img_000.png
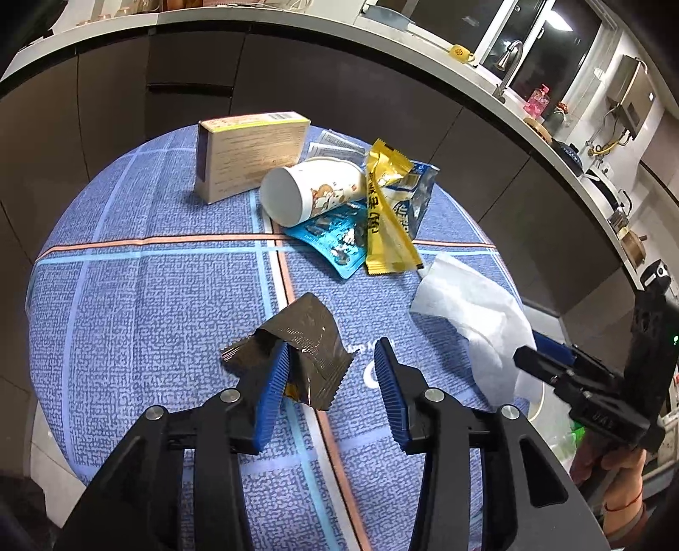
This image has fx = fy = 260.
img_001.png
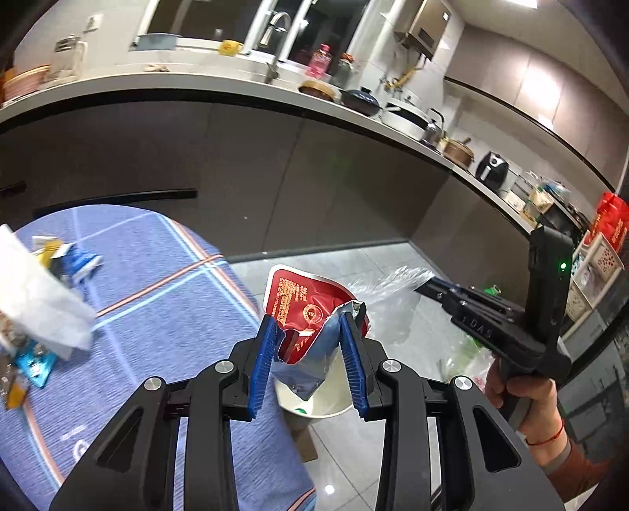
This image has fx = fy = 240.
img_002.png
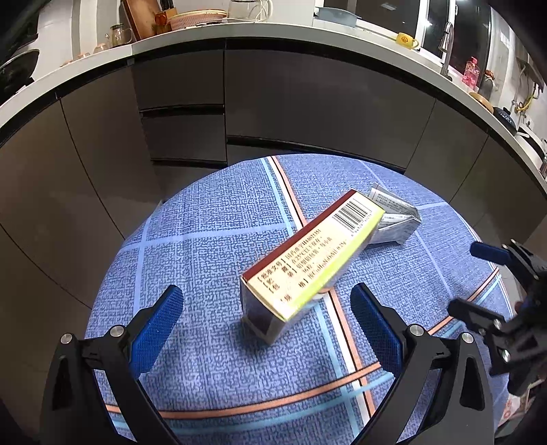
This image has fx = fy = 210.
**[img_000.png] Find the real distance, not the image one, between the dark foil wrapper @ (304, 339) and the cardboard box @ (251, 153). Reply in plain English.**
About 17.3 centimetres.

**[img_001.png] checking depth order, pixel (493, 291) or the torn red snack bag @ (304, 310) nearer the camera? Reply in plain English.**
The torn red snack bag @ (304, 310), I think.

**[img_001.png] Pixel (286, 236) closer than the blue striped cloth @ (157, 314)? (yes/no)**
No.

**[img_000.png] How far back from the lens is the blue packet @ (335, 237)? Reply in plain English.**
Roughly 21.4 centimetres from the viewpoint.

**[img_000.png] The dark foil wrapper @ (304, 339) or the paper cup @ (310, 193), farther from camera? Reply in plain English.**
Probably the paper cup.

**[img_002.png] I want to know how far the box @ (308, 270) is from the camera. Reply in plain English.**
9.6 centimetres.

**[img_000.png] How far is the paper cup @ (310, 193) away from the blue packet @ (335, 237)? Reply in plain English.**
approx 4.3 centimetres

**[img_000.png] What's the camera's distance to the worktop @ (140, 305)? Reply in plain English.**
Estimated at 13.8 centimetres.

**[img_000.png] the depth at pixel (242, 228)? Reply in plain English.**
I'd say 20.6 centimetres.

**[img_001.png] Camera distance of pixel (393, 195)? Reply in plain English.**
Approximately 135.2 centimetres.

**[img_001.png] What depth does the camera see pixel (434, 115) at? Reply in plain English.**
The camera is 141.0 centimetres from pixel (434, 115).

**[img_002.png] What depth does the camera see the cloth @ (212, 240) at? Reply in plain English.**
About 19.1 centimetres.

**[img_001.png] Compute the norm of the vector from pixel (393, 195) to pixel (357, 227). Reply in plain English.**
Estimated: 30.0 centimetres.

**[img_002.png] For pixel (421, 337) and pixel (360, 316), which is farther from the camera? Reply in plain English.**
I think pixel (360, 316).

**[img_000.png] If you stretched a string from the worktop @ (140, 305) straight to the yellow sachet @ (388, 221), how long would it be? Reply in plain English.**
20.2 centimetres or so.

